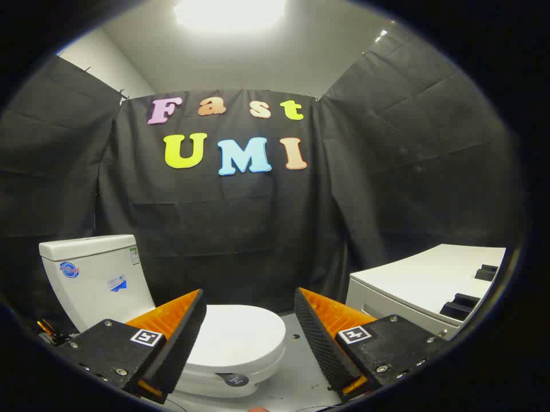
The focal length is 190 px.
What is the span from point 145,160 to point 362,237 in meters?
1.57

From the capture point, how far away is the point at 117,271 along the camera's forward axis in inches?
13.76

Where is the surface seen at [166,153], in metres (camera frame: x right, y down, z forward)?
(-0.797, -0.470, 1.188)

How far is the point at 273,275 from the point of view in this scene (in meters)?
1.11

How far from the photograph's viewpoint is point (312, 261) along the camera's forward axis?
1199mm

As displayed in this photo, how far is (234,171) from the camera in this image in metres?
1.24

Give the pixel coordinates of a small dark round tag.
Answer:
(236, 379)

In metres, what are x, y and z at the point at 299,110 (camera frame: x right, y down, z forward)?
(0.261, -1.035, 1.550)

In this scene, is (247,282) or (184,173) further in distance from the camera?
(184,173)

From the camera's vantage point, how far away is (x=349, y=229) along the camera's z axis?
1.06 m

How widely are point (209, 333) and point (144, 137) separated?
158.9 cm

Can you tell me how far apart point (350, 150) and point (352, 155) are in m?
0.04

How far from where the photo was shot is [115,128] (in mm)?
1029

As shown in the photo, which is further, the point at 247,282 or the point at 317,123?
the point at 317,123

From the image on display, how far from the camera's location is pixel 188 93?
1.44 metres

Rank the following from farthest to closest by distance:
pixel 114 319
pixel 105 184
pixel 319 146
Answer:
pixel 319 146 → pixel 105 184 → pixel 114 319

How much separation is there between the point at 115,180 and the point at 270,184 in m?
1.12

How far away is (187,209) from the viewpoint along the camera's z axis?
109.0 centimetres
